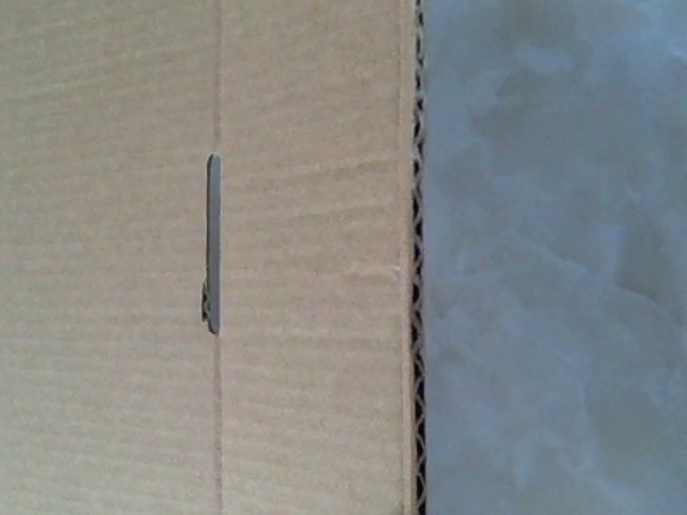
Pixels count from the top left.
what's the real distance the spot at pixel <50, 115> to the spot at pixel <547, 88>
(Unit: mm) Best guess: 198 mm.
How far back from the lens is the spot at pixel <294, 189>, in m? Looks like 0.148 m.
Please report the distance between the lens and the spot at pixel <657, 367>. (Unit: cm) Approximately 25.3 cm.
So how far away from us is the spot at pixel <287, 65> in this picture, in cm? Close to 15.4 cm.
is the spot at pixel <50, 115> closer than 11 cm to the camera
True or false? False.
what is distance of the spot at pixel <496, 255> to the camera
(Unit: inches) 10.5 in.
